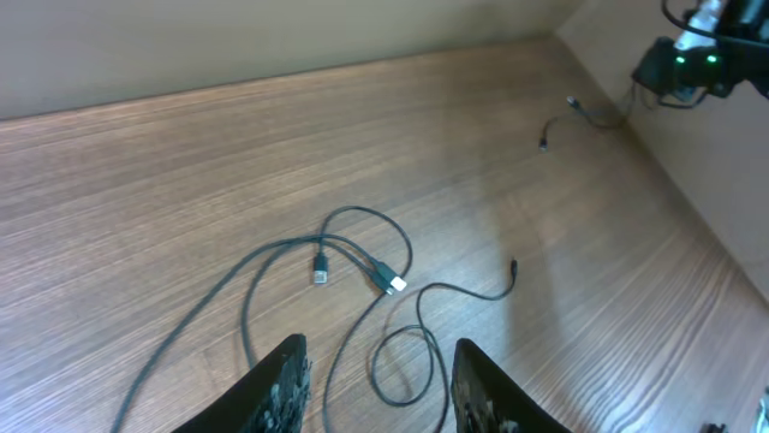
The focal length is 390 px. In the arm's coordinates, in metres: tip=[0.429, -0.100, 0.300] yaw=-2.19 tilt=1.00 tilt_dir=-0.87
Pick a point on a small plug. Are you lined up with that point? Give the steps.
Small plug: at (321, 260)
Where the gripper would land if lowered vertically: (257, 406)
Gap right in the picture ≈ 0.046 m
Gap up in the picture ≈ 0.148 m
Picture right, in the arm's axes = (cos(yaw), sin(yaw)) = (cos(-2.19), sin(-2.19)) = (-0.580, -0.814)
Picture up, in the arm's axes = (-sin(yaw), cos(yaw)) = (0.814, -0.580)
Move = gap right × picture right + gap up × picture up = 0.046 × (-0.580, -0.814) + 0.148 × (0.814, -0.580) = (0.094, -0.123) m
New position = tip + move = (0.429, -0.100) + (0.094, -0.123) = (0.523, -0.223) m
Distance to move = √(0.094² + (-0.123)²) = 0.155 m
Lined up (within 0.02 m)? 0.155 ≥ 0.02, so no
